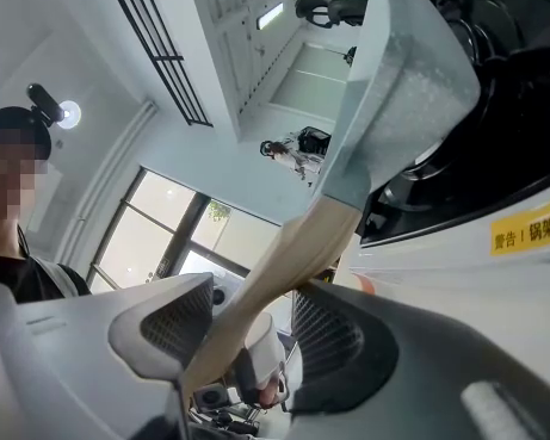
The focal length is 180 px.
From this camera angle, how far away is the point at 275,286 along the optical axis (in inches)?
3.27

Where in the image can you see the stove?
(465,274)

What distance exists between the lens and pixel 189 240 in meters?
3.040

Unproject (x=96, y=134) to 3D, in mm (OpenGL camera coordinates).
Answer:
(-3592, 1604, -2315)

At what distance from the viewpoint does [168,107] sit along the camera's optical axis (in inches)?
117.23

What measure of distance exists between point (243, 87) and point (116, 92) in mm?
2722

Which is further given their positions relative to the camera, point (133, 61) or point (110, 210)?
point (110, 210)

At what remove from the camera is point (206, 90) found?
77.93 inches

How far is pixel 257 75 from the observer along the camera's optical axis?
3.074 meters

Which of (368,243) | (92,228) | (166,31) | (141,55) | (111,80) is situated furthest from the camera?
(92,228)

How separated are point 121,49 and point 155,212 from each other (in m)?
3.168

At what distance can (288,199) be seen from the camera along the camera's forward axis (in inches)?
117.45

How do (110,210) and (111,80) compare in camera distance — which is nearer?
(111,80)

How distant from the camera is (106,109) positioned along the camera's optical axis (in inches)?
88.87

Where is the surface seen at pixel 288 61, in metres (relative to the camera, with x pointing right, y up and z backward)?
(0.464, 4.098, -3.634)

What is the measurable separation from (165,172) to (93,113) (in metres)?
1.983

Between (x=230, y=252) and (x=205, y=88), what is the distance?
102.99 inches

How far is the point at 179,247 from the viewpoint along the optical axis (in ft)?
9.812
